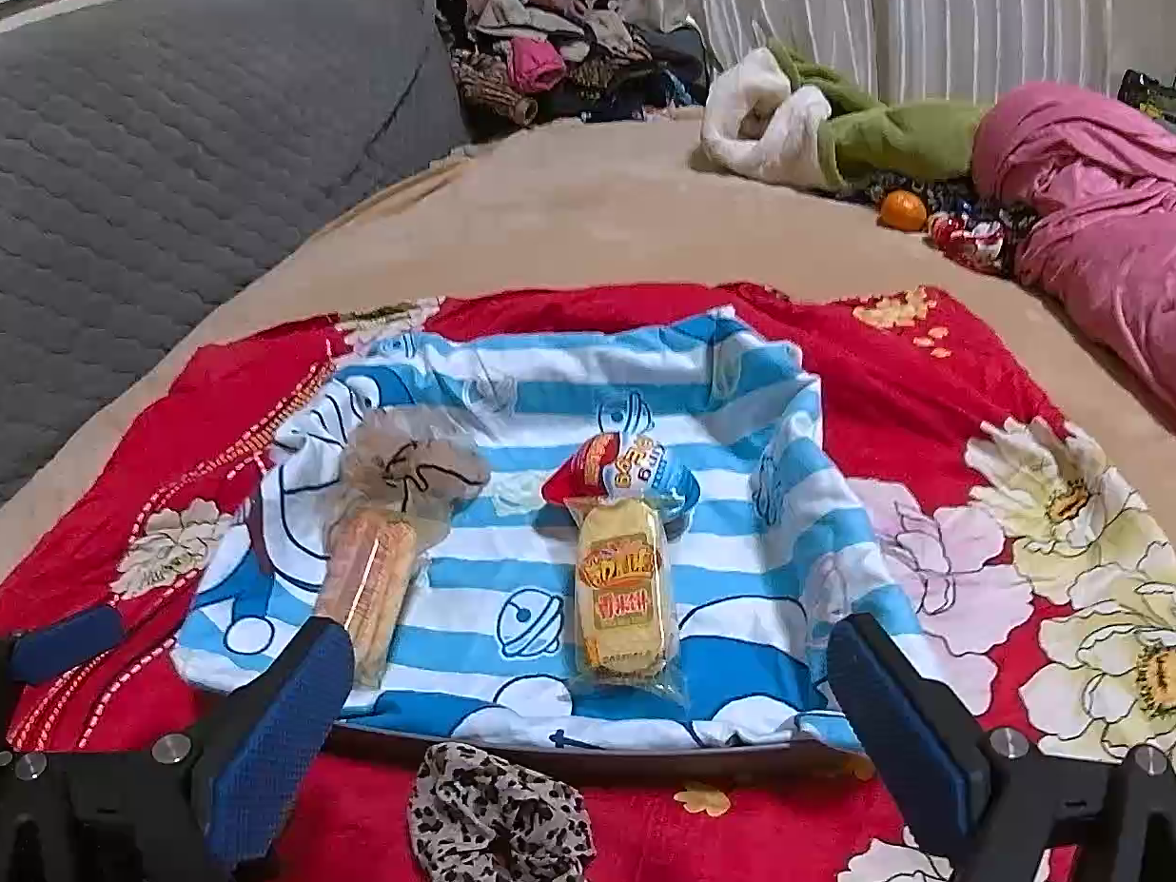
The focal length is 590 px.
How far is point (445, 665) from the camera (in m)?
0.260
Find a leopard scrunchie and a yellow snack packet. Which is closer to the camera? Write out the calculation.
Leopard scrunchie: at (510, 873), depth: about 16.3 cm
Yellow snack packet: at (621, 597), depth: about 24.1 cm
Comparison: 16.3 < 24.1
Closer: leopard scrunchie
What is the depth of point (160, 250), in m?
0.638
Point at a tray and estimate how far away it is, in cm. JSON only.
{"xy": [597, 754], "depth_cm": 19.2}
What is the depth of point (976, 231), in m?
0.549
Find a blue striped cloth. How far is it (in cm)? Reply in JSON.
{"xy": [753, 578], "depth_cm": 27.6}
